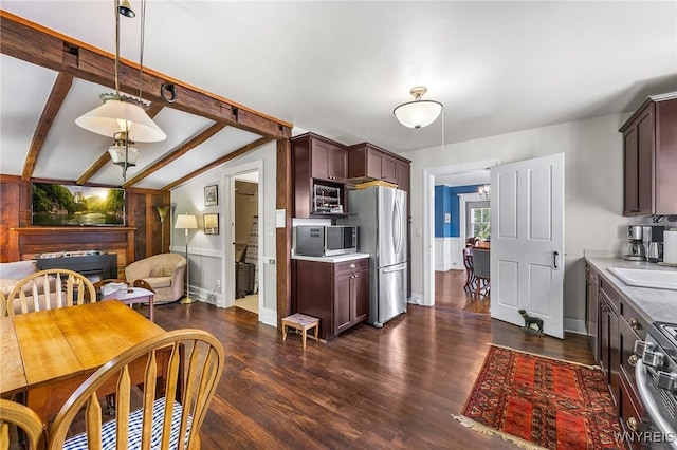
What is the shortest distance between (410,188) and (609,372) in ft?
10.7

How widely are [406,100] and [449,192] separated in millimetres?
6080

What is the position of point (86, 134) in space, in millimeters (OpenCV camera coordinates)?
(-3067, -1099, 3523)

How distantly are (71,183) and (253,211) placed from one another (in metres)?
3.09

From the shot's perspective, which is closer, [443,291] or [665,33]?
[665,33]

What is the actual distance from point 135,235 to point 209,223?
1984 millimetres

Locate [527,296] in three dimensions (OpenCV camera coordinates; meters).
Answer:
(2.26, 0.86, 3.47)

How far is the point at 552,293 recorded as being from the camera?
3246 mm

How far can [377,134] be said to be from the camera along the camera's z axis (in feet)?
12.8

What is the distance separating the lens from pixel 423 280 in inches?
181

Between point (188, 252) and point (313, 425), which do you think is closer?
point (313, 425)

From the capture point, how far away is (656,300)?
146cm

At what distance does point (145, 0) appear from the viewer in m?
1.55

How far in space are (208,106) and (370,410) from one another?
288 cm

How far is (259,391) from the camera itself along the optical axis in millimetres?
2248

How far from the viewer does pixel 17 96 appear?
8.55 ft

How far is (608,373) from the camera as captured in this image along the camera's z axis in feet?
6.87

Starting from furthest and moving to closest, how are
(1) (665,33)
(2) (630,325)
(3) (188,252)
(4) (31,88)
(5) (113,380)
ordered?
(3) (188,252)
(4) (31,88)
(1) (665,33)
(2) (630,325)
(5) (113,380)

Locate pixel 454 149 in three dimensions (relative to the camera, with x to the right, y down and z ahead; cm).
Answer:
(173, -113, 432)

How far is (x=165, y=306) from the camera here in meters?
4.73

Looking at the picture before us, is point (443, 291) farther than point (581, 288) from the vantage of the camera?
Yes

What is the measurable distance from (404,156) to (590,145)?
236 cm

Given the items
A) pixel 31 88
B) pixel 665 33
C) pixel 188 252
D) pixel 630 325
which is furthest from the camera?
pixel 188 252
